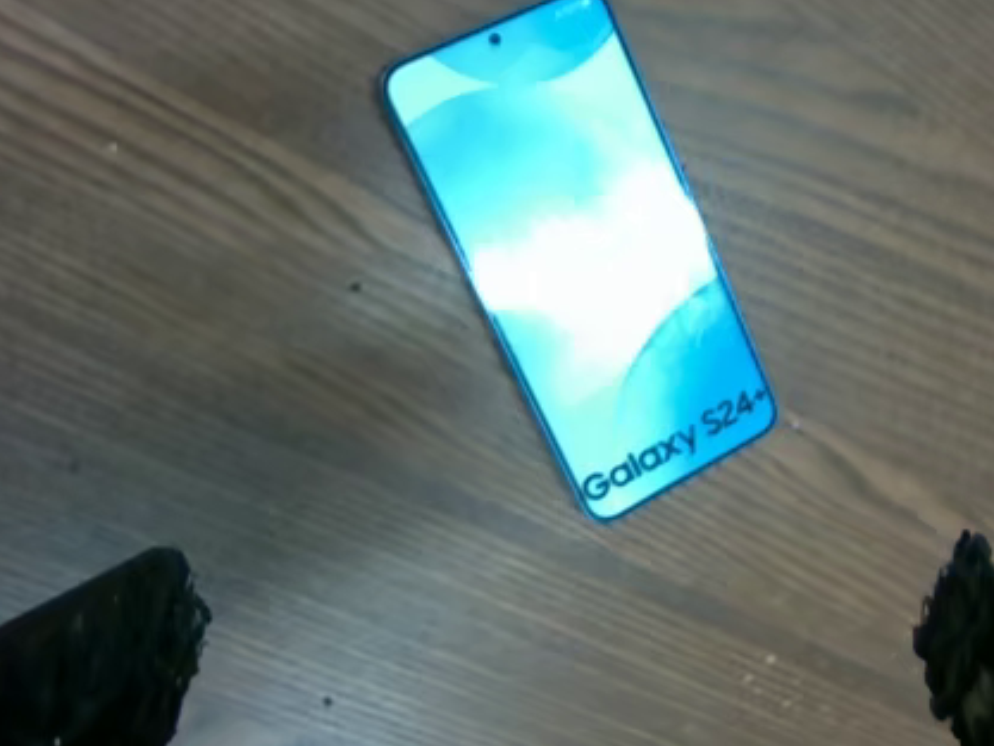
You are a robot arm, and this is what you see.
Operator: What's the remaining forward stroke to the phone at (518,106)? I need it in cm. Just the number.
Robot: 16.5
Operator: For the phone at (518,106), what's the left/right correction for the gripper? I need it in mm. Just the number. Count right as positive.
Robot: -17
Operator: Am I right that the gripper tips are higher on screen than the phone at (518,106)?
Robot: no
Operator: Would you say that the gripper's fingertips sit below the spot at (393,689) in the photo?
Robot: no
